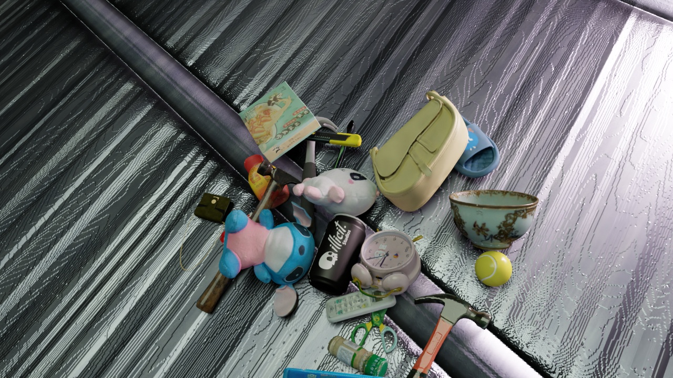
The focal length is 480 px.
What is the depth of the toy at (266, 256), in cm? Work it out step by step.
Opposite edges: (306, 226), (274, 312)
Actual size ≈ 17.9 cm
Size in pixels = √((306 - 274)² + (312 - 226)²) = 92 px
Distance = focal length × actual size / size in pixels = 480 × 17.9 / 92 = 93.4 cm
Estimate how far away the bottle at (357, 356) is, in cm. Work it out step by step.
Opposite edges: (329, 343), (385, 372)
Actual size ≈ 11.3 cm
Size in pixels = √((385 - 329)² + (372 - 343)²) = 63 px
Distance = focal length × actual size / size in pixels = 480 × 11.3 / 63 = 86.1 cm
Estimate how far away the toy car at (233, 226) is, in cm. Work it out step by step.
Opposite edges: (243, 211), (220, 241)
Actual size ≈ 8.1 cm
Size in pixels = √((243 - 220)² + (241 - 211)²) = 38 px
Distance = focal length × actual size / size in pixels = 480 × 8.1 / 38 = 102.3 cm
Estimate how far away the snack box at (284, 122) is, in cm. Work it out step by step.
Opposite edges: (253, 139), (304, 103)
Actual size ≈ 14.7 cm
Size in pixels = √((304 - 253)² + (139 - 103)²) = 62 px
Distance = focal length × actual size / size in pixels = 480 × 14.7 / 62 = 113.8 cm
